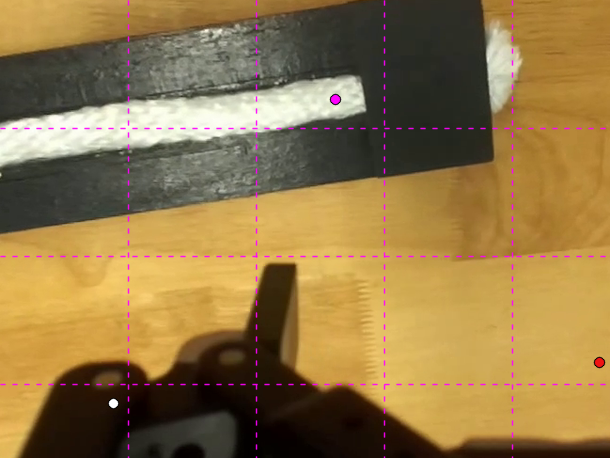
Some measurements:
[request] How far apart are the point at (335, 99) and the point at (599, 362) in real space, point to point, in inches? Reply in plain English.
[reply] 8.3in
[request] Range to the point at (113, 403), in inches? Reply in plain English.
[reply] Roughly 4.1in.
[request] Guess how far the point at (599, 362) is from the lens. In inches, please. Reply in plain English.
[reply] About 14.0in from the camera.
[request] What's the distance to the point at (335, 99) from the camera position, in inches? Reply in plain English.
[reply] Roughly 10.4in from the viewpoint.
